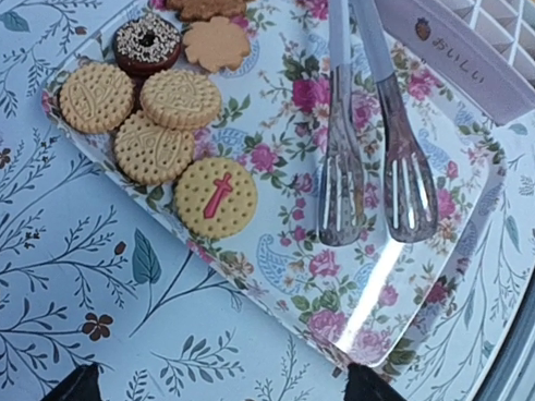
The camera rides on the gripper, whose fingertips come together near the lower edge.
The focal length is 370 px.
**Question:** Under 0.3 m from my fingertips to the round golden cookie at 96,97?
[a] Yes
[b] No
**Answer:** a

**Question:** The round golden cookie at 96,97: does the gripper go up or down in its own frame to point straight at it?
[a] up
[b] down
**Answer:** a

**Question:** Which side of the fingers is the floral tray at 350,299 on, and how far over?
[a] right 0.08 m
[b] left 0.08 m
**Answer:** a

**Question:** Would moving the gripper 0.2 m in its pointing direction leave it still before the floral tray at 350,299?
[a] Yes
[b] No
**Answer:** b

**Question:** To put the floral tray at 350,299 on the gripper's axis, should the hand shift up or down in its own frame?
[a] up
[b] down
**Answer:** b

